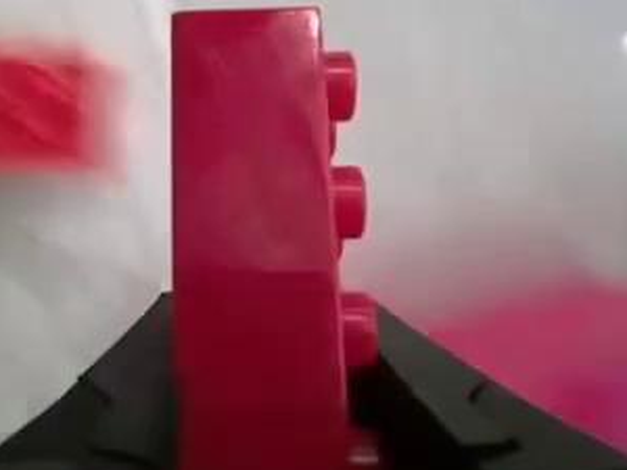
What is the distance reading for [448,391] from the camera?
0.075m

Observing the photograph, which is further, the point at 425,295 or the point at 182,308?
the point at 425,295

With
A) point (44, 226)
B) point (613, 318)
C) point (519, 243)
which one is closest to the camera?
point (44, 226)

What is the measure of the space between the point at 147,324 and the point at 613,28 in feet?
0.896

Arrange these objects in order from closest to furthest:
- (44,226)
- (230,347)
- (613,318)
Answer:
(230,347)
(44,226)
(613,318)

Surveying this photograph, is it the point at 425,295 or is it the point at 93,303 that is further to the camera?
the point at 425,295

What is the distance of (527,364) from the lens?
9.45 inches

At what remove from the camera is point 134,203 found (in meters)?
0.207

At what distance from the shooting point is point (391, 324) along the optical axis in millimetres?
96

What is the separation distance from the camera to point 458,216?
277 millimetres

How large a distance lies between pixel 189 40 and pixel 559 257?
25.8 cm

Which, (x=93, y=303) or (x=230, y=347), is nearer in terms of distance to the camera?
(x=230, y=347)

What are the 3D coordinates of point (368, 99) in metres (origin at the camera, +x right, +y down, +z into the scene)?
(0.019, -0.048, 0.245)

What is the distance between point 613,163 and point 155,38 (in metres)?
0.211

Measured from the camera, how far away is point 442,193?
270 mm

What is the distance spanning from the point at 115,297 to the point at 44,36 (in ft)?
0.272

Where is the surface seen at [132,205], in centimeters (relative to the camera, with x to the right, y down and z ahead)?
(-5.7, -0.9, 20.7)

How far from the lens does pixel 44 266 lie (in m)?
0.196

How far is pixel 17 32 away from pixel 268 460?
153mm

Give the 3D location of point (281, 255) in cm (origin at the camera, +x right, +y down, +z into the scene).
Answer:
(-0.4, 0.2, 7.9)

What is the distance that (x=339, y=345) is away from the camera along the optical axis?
3.11 inches

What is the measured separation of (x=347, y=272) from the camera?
255 mm

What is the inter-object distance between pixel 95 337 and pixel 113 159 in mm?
57
